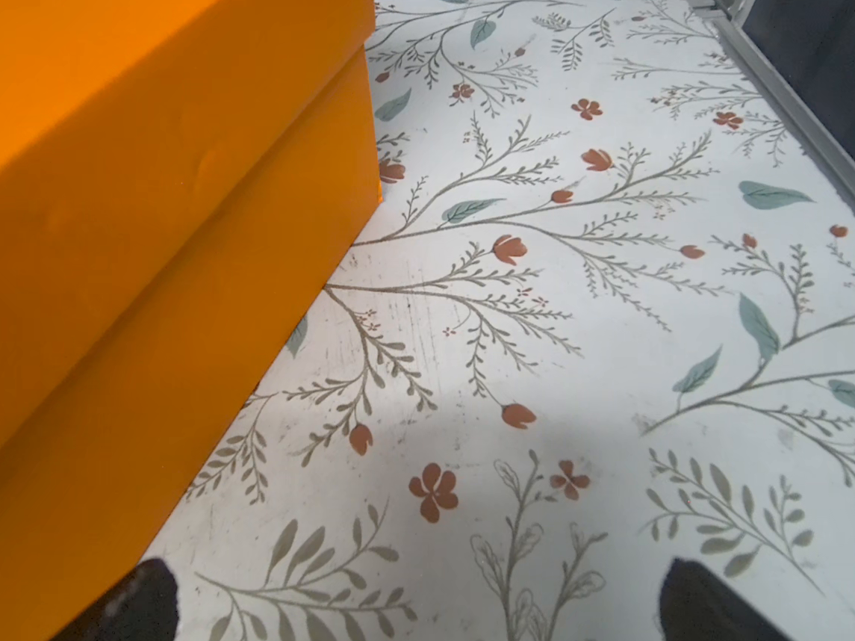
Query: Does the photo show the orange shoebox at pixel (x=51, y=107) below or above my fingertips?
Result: The orange shoebox at pixel (x=51, y=107) appears above the fingertips in the photo.
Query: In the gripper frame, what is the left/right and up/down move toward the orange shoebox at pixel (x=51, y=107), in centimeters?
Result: The in-plane displacement from the gripper axis to the orange shoebox at pixel (x=51, y=107) amounts to 7.2 cm left and 7.7 cm up.
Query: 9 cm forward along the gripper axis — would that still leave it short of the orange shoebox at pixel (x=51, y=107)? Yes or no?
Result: no
